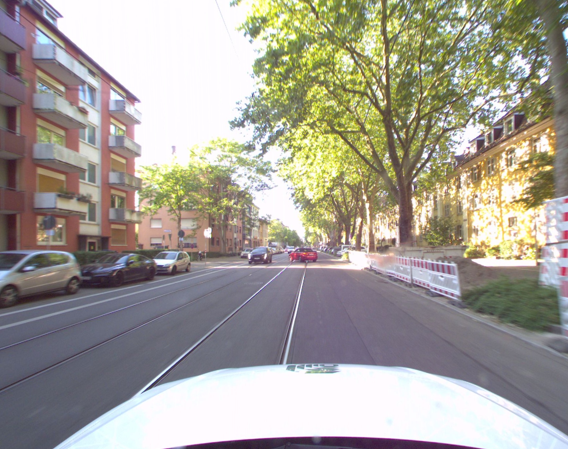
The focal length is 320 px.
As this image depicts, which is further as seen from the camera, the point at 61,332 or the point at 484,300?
the point at 484,300

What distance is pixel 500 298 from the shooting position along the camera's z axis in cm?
648

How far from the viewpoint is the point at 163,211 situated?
5019cm

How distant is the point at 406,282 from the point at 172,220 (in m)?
43.7

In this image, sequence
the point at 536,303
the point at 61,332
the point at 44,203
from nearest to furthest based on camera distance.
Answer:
the point at 536,303, the point at 61,332, the point at 44,203

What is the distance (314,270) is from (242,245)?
54.4 metres

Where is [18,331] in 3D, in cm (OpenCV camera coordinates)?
(-493, 200, 626)

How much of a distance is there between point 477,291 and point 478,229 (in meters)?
28.4

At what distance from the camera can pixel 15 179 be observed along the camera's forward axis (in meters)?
18.0

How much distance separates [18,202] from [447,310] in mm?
20101

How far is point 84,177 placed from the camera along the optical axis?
77.1 ft

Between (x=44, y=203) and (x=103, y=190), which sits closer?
(x=44, y=203)

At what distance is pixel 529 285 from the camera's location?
6348 mm

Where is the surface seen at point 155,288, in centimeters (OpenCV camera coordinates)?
(-489, 247, 1258)

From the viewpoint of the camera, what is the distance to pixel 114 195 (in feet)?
87.2

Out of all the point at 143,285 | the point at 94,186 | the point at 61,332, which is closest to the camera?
the point at 61,332

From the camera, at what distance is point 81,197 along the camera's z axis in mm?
20508

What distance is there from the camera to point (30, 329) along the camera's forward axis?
21.0ft

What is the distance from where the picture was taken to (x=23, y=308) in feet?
29.8

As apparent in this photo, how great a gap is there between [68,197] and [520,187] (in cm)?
3232

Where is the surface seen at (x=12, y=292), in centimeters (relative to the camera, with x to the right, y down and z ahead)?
(-771, 196, 969)

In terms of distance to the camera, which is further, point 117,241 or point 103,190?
point 117,241

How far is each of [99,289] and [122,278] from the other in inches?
58.3
